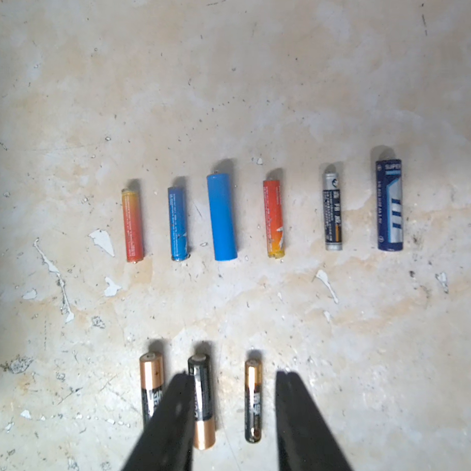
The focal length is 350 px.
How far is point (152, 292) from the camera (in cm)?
22.5
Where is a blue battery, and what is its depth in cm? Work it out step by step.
Position in the image: (221, 209)
Edge pixels: (217, 174), (226, 259)
Size in pixels = sqrt((226 - 217)^2 + (259 - 174)^2) = 85 px
Real size: about 4.8 cm
Distance from the camera = focal length * real size / size in pixels = 350 * 4.8 / 85 = 19.8 cm
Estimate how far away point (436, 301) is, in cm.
19.9
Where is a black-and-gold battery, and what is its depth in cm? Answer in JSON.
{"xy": [200, 373], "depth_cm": 20.8}
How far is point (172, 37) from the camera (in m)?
0.223
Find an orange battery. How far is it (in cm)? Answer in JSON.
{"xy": [272, 185], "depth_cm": 20.4}
